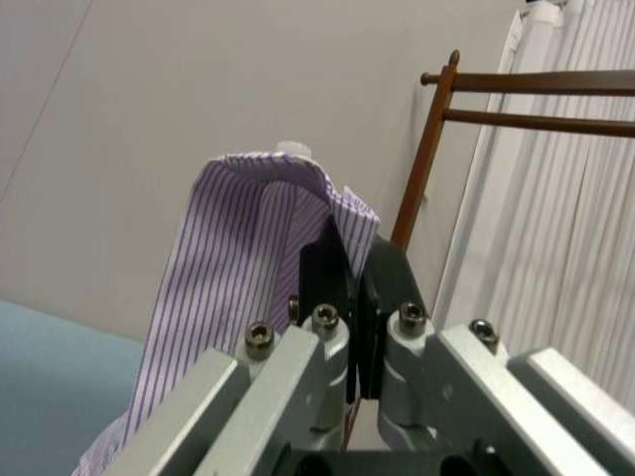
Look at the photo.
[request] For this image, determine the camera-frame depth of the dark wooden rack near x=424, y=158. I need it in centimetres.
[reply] Approximately 90.6 cm
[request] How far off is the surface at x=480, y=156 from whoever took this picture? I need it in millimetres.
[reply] Approximately 1165 mm
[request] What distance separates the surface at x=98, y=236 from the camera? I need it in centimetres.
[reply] Approximately 43.7 cm
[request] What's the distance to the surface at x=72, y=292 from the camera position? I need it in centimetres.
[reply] Approximately 42.8 cm
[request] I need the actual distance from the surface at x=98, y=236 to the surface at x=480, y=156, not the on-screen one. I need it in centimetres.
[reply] Approximately 115.7 cm
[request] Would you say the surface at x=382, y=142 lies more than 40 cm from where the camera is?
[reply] Yes
